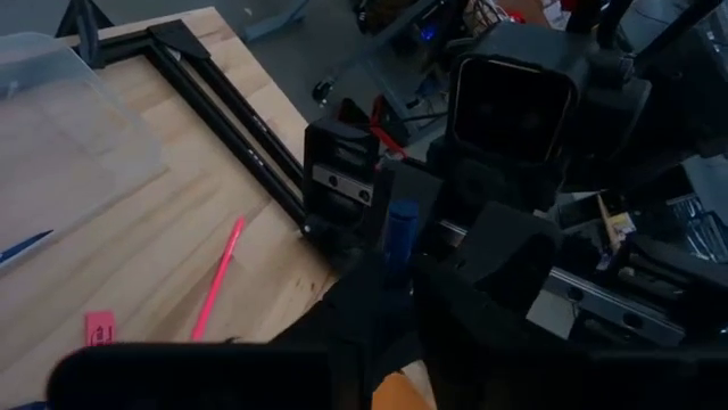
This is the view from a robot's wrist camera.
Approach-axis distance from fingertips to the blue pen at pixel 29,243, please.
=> 181 millimetres
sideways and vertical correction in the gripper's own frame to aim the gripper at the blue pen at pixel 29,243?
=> 296 millimetres left, 77 millimetres down
